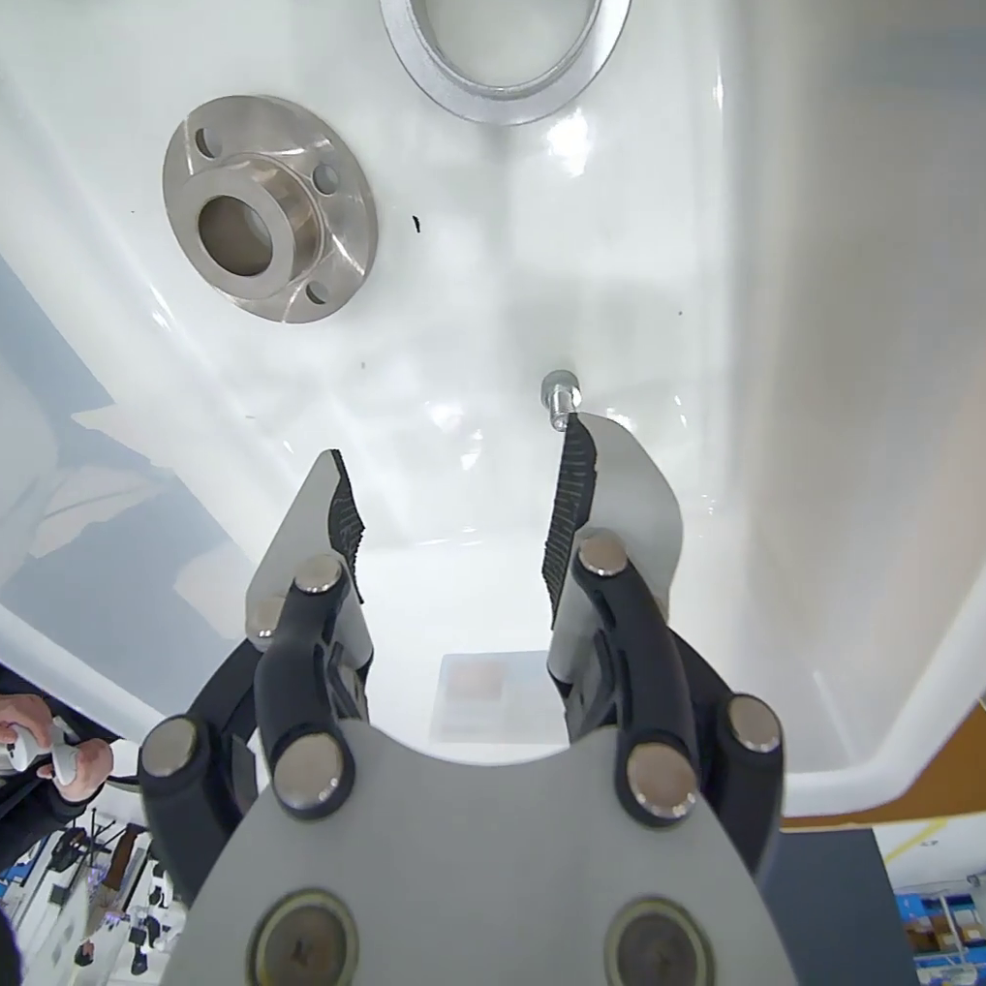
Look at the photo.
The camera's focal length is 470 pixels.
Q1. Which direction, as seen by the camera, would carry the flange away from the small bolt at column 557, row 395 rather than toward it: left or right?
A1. left

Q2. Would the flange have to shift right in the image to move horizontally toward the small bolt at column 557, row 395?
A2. yes

